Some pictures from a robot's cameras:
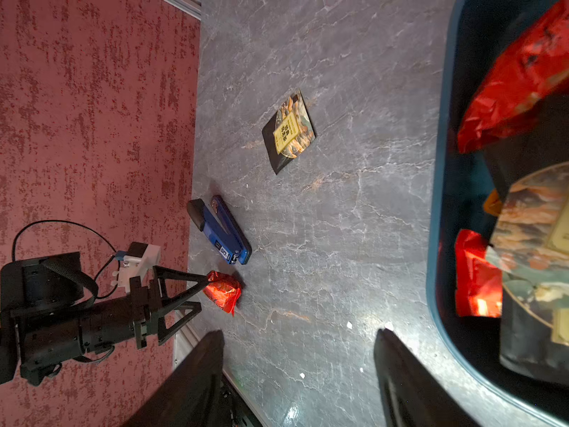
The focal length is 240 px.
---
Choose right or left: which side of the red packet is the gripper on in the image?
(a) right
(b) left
(b)
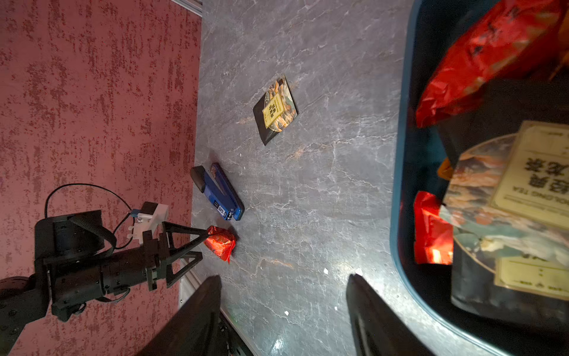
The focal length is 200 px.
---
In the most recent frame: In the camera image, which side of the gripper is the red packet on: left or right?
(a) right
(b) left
(a)
